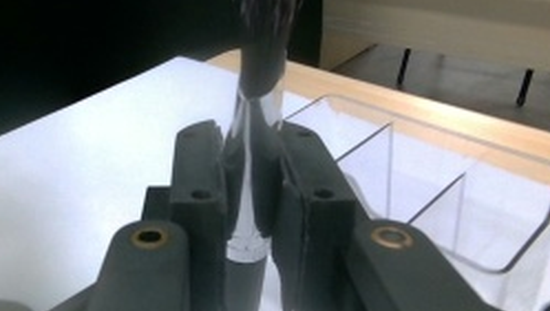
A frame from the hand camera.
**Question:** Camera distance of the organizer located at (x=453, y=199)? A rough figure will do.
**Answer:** 25 centimeters.

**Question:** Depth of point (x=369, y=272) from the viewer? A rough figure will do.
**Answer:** 7 centimeters.

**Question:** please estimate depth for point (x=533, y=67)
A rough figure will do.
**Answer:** 142 centimeters.

